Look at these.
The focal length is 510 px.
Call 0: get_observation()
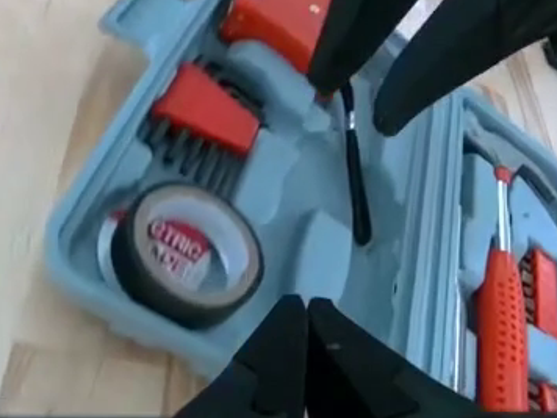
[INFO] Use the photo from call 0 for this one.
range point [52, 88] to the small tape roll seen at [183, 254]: 0.091 m
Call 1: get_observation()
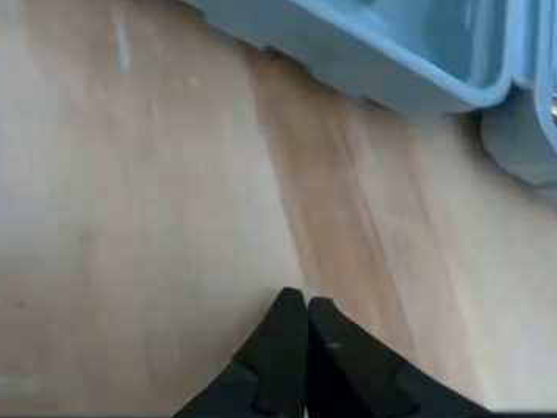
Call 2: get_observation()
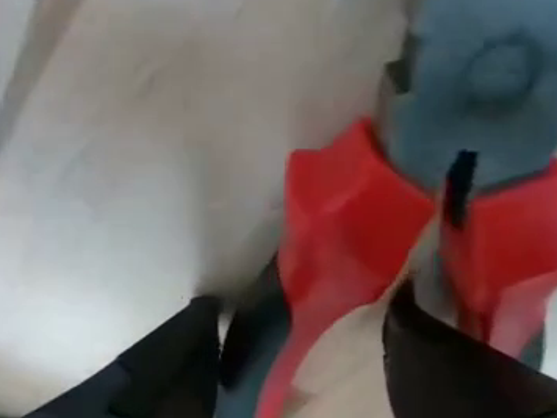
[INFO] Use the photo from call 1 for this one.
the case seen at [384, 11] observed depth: 0.141 m
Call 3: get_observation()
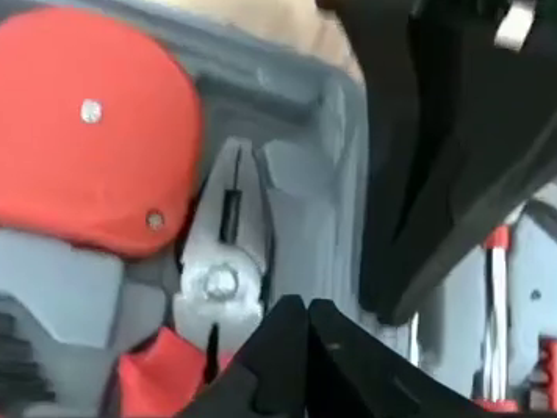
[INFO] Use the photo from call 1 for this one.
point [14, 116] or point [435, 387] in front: point [435, 387]
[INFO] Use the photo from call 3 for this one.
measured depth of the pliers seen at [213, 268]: 0.145 m
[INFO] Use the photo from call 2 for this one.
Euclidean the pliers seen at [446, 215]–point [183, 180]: 0.042 m
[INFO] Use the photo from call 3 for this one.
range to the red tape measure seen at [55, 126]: 0.136 m
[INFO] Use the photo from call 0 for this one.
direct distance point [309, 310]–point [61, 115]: 0.141 m
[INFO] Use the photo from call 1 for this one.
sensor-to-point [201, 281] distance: 0.108 m
